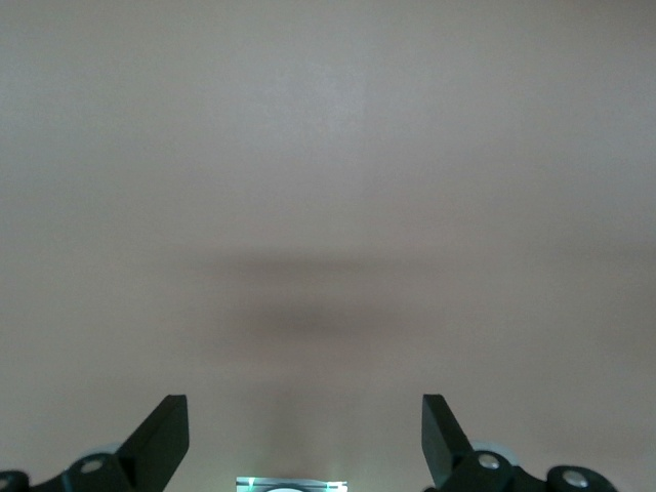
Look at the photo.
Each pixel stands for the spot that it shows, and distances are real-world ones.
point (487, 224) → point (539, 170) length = 10.7 cm
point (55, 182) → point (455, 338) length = 65.2 cm
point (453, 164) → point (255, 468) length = 59.7 cm
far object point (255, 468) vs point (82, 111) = point (255, 468)
